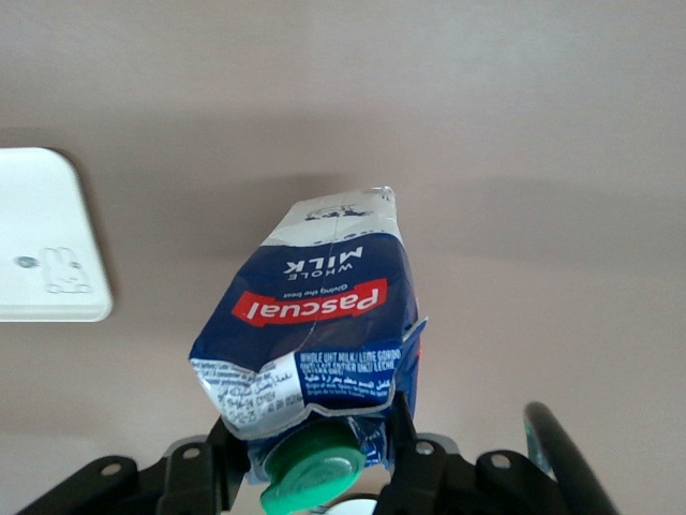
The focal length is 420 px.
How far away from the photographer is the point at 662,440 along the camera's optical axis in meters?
0.559

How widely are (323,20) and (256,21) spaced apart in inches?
2.54

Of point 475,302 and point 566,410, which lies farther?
point 566,410

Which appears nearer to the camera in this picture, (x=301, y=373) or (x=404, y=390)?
(x=301, y=373)

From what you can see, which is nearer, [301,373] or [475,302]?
[301,373]

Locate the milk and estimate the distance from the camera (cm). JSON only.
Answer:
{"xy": [322, 311], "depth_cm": 14.2}

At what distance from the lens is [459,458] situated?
116 millimetres

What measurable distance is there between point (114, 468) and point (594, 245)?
19.41 inches

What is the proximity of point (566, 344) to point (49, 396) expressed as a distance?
2.383 feet

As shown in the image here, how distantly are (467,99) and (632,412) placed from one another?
465mm

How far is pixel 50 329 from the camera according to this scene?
22.05 inches

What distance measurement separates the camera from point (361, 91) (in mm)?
414

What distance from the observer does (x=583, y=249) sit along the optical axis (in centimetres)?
46.2

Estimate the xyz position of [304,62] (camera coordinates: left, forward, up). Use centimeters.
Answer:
(4.0, 40.7, 19.4)

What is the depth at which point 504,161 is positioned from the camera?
16.96 inches

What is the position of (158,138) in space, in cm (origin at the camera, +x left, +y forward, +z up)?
(20.3, 44.6, 13.0)

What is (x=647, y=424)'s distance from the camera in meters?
0.550

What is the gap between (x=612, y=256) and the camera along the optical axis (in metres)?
0.463
